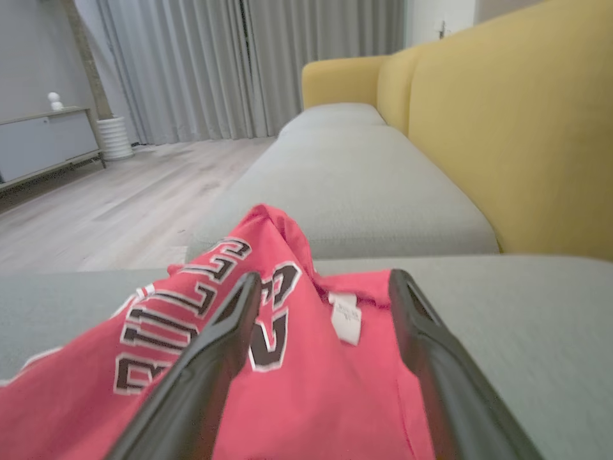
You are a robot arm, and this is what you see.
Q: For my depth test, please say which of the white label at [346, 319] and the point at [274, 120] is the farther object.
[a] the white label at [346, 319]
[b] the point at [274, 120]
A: [b] the point at [274, 120]
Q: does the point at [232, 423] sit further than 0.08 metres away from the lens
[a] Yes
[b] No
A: [a] Yes
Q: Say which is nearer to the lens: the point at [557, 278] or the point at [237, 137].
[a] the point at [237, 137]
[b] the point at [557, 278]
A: [b] the point at [557, 278]
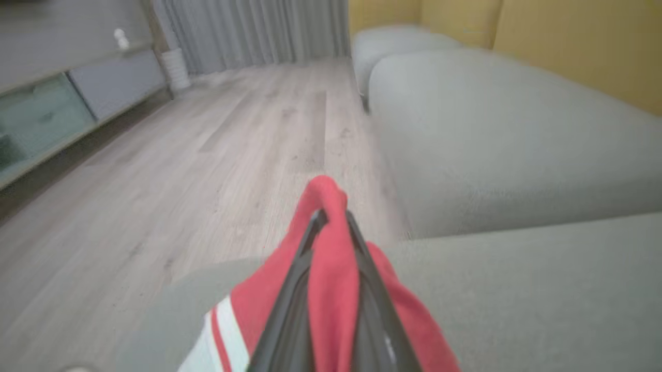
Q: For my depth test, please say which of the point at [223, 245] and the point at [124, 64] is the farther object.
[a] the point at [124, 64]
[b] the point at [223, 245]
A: [a] the point at [124, 64]
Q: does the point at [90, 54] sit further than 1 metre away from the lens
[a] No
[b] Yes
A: [b] Yes
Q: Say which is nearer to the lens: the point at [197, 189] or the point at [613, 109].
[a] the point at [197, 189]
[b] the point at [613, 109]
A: [b] the point at [613, 109]
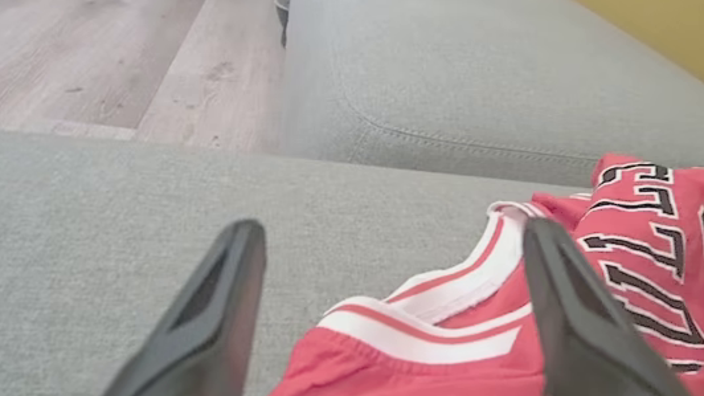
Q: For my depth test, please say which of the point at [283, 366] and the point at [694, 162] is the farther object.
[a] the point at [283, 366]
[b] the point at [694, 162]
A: [b] the point at [694, 162]
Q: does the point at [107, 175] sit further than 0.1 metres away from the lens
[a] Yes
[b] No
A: [a] Yes
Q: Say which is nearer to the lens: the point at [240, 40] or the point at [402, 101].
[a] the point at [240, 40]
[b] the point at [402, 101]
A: [b] the point at [402, 101]
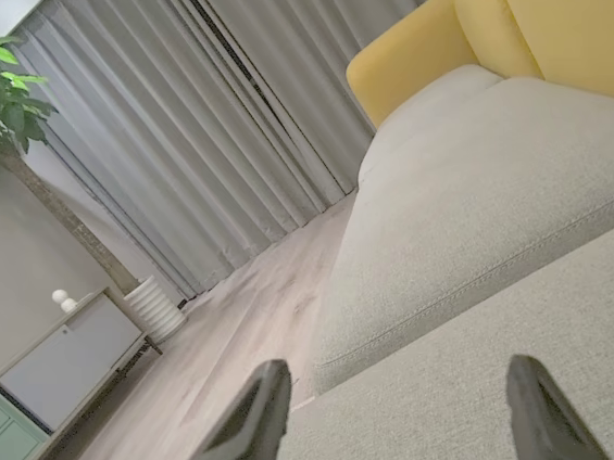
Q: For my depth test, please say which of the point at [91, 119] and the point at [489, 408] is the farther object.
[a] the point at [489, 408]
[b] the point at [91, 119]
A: [b] the point at [91, 119]
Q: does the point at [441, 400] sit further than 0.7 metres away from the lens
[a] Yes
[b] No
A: [b] No
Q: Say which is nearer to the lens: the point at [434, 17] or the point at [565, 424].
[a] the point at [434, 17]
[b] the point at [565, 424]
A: [b] the point at [565, 424]
